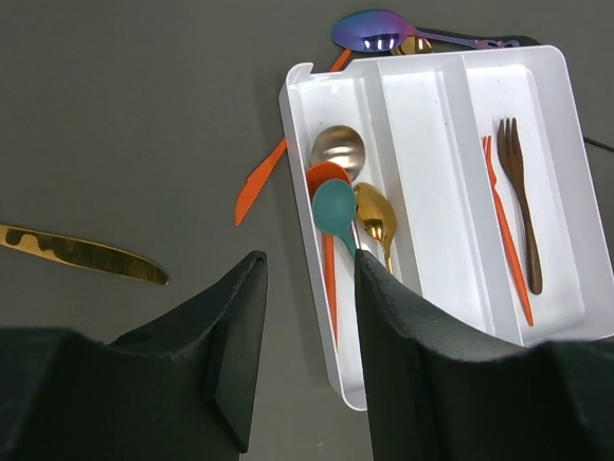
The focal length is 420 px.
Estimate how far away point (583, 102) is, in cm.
42.8
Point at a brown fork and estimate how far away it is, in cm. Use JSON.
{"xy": [508, 138], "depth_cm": 39.1}
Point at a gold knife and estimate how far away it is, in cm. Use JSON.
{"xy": [64, 249], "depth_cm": 30.3}
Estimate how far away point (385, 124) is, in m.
0.343
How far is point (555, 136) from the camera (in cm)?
39.3
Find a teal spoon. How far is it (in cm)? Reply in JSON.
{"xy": [335, 204], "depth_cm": 31.9}
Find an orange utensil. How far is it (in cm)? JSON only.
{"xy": [516, 269], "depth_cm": 37.4}
